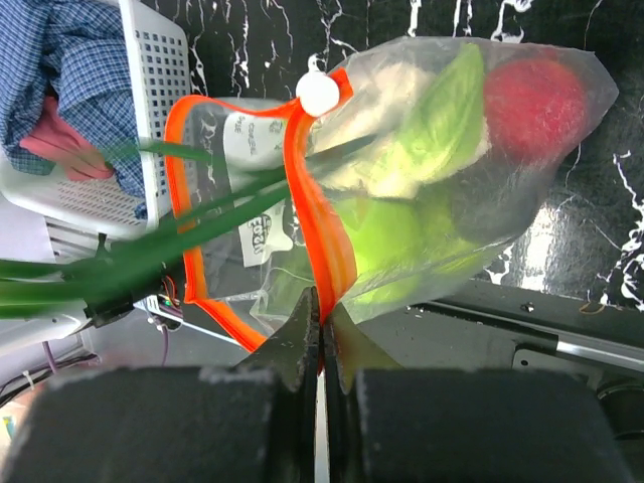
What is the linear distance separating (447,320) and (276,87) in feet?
0.983

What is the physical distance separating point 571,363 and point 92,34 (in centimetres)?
56.5

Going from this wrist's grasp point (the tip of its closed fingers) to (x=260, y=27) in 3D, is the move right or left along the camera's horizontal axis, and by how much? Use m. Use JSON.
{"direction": "left", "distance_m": 0.066}

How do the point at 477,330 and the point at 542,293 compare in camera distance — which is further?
the point at 477,330

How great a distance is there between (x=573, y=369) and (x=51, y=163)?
0.709 meters

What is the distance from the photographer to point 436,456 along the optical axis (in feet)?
0.095

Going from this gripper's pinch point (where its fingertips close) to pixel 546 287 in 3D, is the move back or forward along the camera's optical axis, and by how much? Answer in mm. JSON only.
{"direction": "forward", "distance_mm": 193}

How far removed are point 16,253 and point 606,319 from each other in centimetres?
89.1

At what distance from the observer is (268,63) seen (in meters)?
0.410

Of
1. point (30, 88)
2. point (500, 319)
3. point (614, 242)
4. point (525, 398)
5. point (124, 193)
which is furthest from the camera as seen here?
point (124, 193)

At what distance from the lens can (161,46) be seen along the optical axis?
0.401 m

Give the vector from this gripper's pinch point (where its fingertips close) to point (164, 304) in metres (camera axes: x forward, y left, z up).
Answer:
(0.486, 0.260, -0.076)

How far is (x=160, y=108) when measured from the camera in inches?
16.20

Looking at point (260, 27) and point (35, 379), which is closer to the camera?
point (260, 27)

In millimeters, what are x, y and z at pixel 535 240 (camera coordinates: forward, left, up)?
(335, -180, 4)

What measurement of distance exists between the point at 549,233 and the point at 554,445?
0.345 metres

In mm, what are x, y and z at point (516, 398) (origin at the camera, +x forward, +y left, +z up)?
(32, -15, -12)

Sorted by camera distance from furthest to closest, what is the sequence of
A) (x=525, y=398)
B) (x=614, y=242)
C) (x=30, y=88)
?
(x=30, y=88) → (x=614, y=242) → (x=525, y=398)

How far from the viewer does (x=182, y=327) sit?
629 millimetres

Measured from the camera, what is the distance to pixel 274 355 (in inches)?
3.30

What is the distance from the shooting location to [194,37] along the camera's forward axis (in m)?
0.445

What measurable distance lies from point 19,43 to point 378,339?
47.5 centimetres

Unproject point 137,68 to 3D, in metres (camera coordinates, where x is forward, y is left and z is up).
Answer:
(0.360, 0.174, 0.163)

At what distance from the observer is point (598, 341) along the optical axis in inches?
13.38

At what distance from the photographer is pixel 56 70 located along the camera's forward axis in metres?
0.433

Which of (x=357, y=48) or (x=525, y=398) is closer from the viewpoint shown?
(x=525, y=398)

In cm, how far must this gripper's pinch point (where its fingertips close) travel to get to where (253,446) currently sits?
11.9
